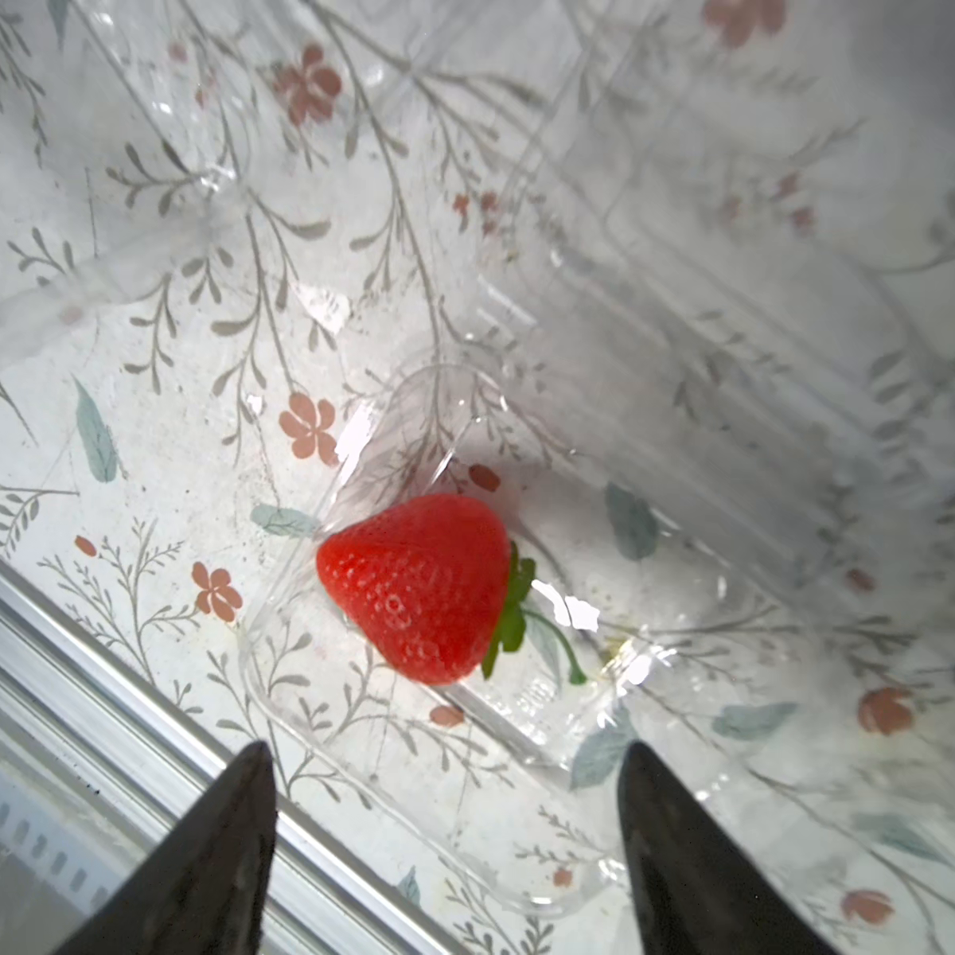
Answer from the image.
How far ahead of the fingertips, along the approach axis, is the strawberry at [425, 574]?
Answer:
0.025m
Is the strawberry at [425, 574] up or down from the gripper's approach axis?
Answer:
up
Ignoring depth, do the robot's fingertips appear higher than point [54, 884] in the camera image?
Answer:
yes
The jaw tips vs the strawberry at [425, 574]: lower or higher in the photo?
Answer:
lower
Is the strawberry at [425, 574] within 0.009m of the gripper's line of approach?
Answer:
no
